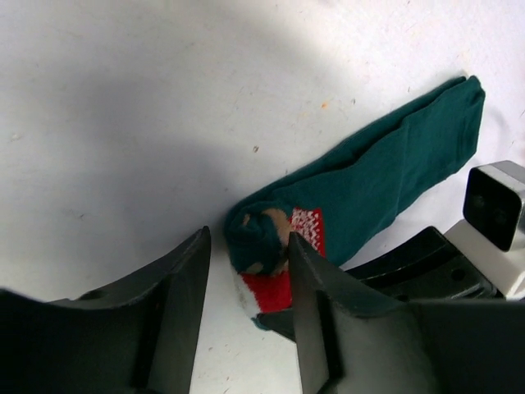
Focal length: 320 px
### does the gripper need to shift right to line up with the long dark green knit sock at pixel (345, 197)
yes

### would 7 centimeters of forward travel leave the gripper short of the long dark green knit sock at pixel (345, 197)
no

